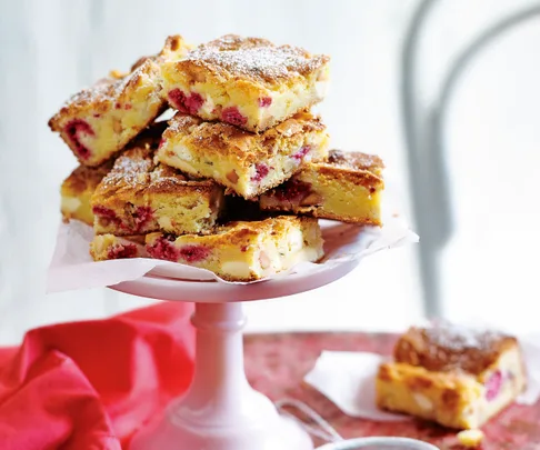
- Estimate the actual length of the stack of blondie square at 212,158. Tell me briefly.
- Roughly 16.2 cm.
- What's the span of the golden brown blondie at 242,150 along its longest direction? Tell me briefly.
- 8.0 cm or so.
